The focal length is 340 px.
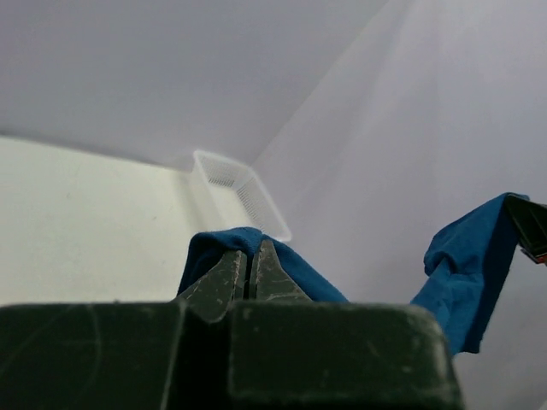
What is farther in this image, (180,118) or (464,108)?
(180,118)

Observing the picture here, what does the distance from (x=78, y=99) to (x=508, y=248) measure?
889 mm

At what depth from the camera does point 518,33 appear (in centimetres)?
75.4

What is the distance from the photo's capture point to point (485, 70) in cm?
79.0

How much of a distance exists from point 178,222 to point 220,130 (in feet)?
1.14

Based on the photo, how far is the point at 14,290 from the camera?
21.19 inches

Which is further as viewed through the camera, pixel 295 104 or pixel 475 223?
pixel 295 104

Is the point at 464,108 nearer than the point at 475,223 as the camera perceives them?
No

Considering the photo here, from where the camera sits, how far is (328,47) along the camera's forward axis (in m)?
0.99

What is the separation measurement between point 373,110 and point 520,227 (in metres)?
0.62

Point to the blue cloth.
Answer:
(223,249)

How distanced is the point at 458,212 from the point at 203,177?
2.305 ft

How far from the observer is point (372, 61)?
0.98 meters

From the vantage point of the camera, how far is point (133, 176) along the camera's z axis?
896mm

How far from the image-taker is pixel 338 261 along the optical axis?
1.02m

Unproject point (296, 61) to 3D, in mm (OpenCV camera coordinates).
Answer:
(85, -429, 980)

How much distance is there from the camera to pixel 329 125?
1062mm

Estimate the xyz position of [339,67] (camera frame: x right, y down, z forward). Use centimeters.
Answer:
(22.7, -44.2, 104.5)
